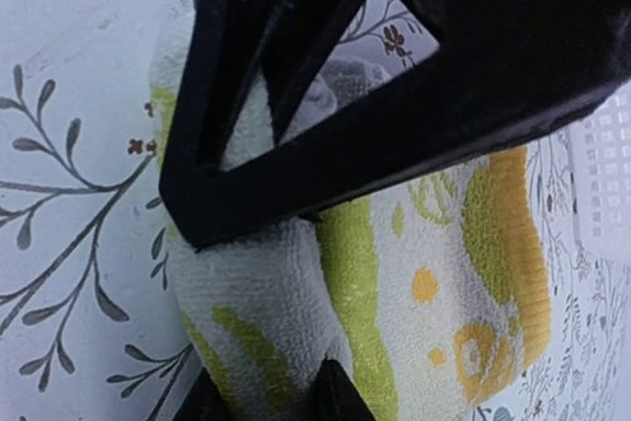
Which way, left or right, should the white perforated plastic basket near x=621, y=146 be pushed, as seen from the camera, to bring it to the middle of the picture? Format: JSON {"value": "left"}
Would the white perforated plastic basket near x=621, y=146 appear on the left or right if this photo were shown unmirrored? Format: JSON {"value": "right"}
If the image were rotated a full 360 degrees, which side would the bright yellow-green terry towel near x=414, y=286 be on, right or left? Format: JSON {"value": "right"}
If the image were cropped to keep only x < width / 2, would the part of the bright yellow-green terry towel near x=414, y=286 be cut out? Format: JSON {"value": "yes"}
